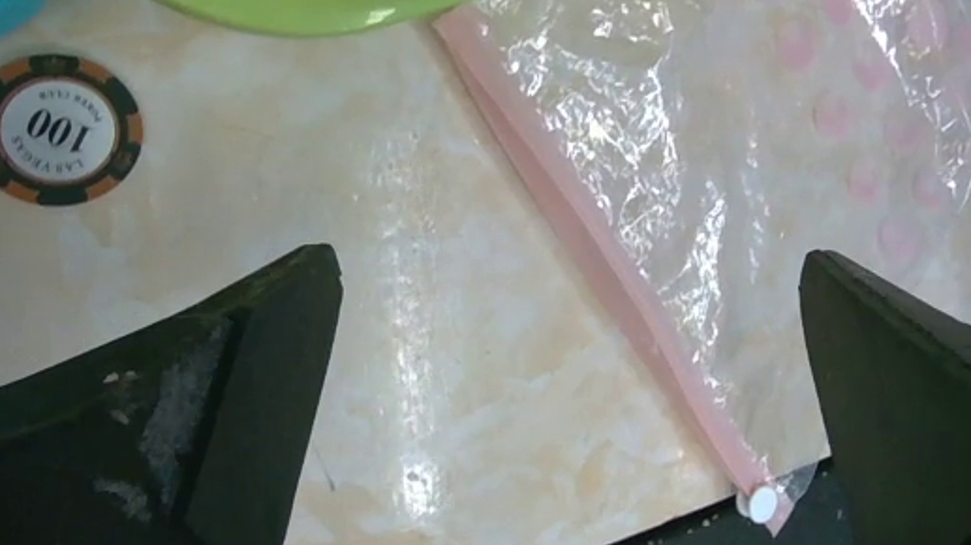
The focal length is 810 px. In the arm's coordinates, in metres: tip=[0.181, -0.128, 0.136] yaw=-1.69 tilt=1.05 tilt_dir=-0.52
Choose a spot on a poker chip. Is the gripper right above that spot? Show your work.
Poker chip: pixel (55, 128)
Going straight down, the gripper lands at: (332, 245)
Offset right in the picture: about -0.076 m
Offset up in the picture: about 0.032 m
Picture right, in the arm's axes = (cos(yaw), sin(yaw)) = (cos(-1.69), sin(-1.69)) = (-0.119, -0.993)
Picture up, in the arm's axes = (-sin(yaw), cos(yaw)) = (0.993, -0.119)
Move = offset right * picture right + offset up * picture up = -0.076 * (-0.119, -0.993) + 0.032 * (0.993, -0.119) = (0.041, 0.072) m
Goal = tip + move = (0.181, -0.128) + (0.041, 0.072) = (0.222, -0.056) m
Length of the move = sqrt(0.041^2 + 0.072^2) = 0.083 m
Lined up (within 0.02 m)? 0.083 >= 0.02, so no
